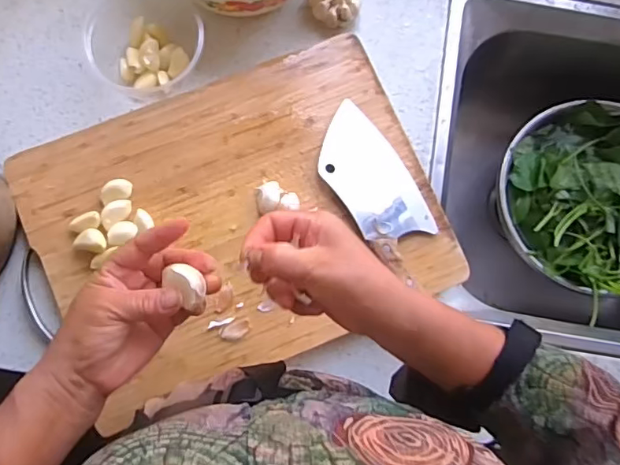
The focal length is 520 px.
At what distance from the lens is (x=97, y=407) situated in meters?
0.367

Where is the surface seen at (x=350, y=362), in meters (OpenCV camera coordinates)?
(0.042, 0.133, 0.540)

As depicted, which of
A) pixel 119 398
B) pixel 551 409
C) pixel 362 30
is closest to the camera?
pixel 551 409

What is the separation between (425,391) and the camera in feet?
1.290

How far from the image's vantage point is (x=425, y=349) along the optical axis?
355 mm

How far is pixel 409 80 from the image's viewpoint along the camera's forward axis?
59.4cm

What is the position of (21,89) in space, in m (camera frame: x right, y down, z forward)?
(-0.310, -0.154, 0.551)

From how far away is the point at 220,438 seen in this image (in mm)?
281

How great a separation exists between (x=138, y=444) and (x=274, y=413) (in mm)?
78

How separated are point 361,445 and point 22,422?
22.1 centimetres

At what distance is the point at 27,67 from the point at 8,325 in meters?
0.275

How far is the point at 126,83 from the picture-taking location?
55.4 cm

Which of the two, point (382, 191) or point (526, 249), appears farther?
point (526, 249)

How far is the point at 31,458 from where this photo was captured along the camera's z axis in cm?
33.2

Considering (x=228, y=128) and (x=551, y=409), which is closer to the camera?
(x=551, y=409)

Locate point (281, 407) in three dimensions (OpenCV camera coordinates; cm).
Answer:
(-1.7, 10.5, 31.6)

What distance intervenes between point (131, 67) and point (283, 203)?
0.716ft

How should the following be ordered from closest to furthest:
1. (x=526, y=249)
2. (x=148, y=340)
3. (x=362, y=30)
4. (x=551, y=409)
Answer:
1. (x=551, y=409)
2. (x=148, y=340)
3. (x=362, y=30)
4. (x=526, y=249)

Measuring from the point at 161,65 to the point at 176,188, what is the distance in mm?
137

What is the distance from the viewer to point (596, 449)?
0.337 metres

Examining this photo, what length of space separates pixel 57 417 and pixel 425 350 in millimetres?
250

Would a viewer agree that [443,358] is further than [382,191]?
No

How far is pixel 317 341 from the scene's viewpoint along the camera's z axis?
20.53 inches
